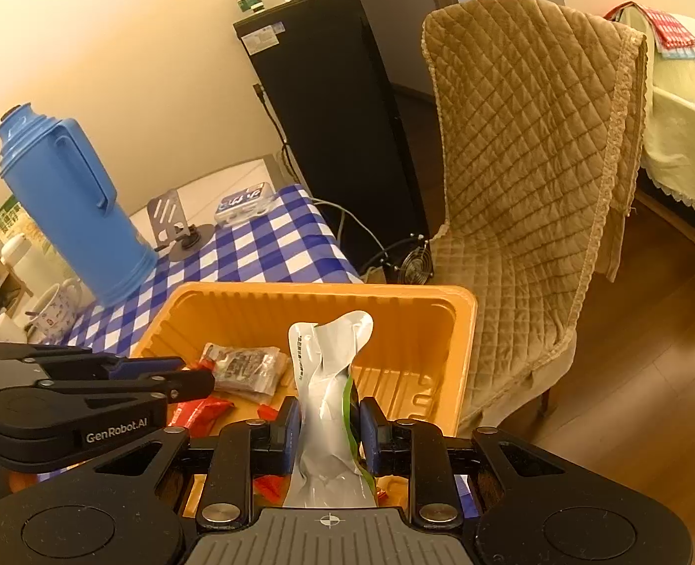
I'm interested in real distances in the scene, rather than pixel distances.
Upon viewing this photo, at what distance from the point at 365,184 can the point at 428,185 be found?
1072mm

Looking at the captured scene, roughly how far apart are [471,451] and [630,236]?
5.352 ft

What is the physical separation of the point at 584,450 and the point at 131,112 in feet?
5.38

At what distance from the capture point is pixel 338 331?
15.0 cm

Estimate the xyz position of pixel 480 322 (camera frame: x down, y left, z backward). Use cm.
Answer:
(7.2, -25.5, -67.4)

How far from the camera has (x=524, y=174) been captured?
0.56 metres

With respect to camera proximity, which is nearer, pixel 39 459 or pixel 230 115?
pixel 39 459

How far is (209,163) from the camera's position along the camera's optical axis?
3.646 ft

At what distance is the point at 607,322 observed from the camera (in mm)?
1007

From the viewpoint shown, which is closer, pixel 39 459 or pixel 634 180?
pixel 39 459

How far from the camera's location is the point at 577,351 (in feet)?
3.22

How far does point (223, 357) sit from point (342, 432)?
0.21 m

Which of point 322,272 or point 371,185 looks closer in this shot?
point 322,272

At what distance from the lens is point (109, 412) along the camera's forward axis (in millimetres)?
117

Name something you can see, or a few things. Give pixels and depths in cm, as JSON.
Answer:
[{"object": "blue thermos jug", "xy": [68, 207], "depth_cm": 40.9}]

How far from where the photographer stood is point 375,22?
2.79 meters

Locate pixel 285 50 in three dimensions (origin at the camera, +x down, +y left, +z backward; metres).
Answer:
(-0.538, 0.134, -0.726)

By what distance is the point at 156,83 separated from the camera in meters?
0.90
